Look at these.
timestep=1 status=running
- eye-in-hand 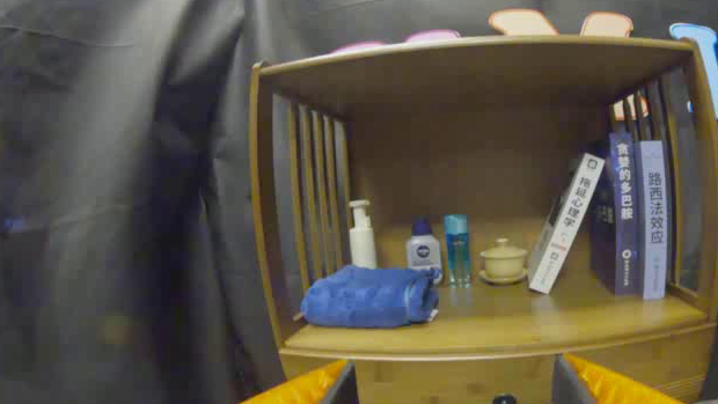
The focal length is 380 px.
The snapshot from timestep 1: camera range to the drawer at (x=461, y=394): 379 mm
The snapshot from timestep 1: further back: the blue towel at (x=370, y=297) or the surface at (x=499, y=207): the surface at (x=499, y=207)
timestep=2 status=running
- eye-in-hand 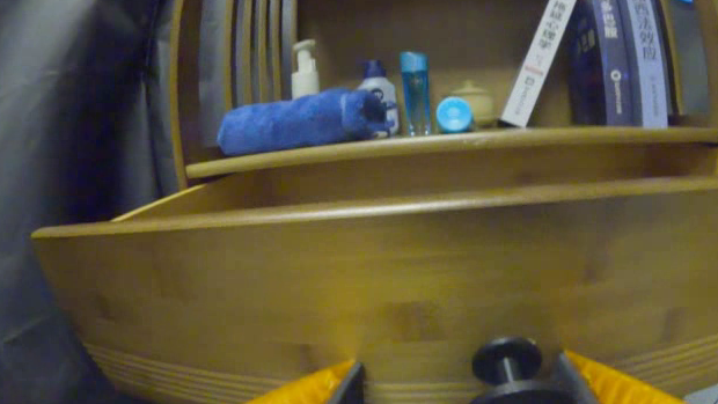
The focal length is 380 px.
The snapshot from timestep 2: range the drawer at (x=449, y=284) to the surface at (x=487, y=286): 13 mm
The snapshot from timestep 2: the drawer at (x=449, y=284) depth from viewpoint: 123 mm
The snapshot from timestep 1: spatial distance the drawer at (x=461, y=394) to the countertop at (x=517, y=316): 148 mm
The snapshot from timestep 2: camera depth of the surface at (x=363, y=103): 384 mm
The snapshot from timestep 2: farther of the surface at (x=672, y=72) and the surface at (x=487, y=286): the surface at (x=672, y=72)
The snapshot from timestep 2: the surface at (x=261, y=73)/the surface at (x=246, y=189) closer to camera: the surface at (x=246, y=189)
